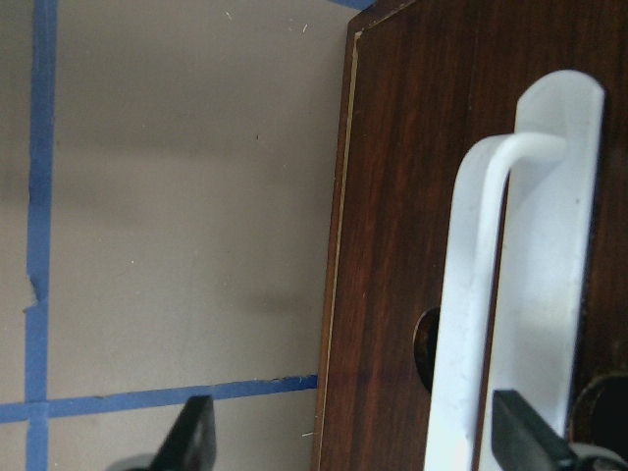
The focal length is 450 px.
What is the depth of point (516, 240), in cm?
15.0
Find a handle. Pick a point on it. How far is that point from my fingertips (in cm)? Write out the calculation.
Where the fingertips would meet: pixel (350, 403), depth ≈ 16.0 cm
Handle: pixel (548, 157), depth ≈ 13.6 cm
Forward = object depth - fingertip depth = 13.6 - 16.0 = -2.4 cm
Right of the fingertips ≈ 5.8 cm
Down from the fingertips ≈ -8.3 cm
Distance = √(forward² + right² + down²) = √((-2.4)² + 5.8² + (-8.3)²) = 10.4 cm
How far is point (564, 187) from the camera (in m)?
0.135
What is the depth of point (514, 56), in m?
0.163
